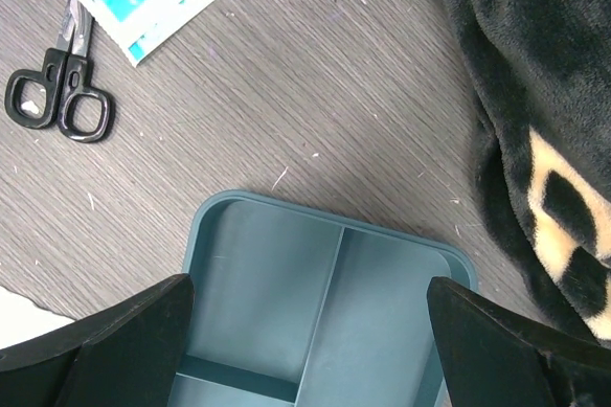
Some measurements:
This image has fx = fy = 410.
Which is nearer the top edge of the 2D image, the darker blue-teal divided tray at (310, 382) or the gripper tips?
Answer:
the gripper tips
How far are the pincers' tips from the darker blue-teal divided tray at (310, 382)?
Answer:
12.7 centimetres
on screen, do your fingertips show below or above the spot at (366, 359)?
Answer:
above
